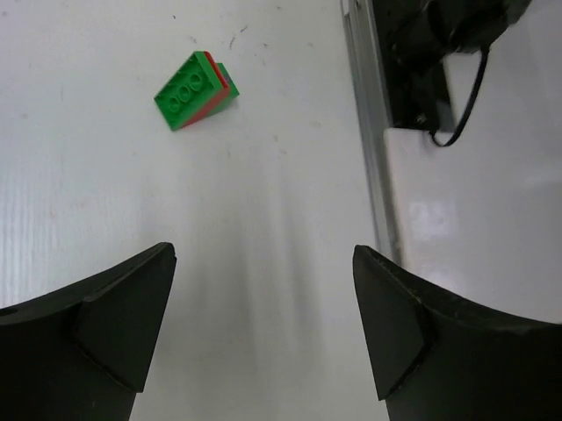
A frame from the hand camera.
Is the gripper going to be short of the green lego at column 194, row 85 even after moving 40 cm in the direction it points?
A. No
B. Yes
A
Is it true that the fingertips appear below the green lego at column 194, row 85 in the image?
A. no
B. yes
B
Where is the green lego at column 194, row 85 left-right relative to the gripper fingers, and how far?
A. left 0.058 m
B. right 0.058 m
A
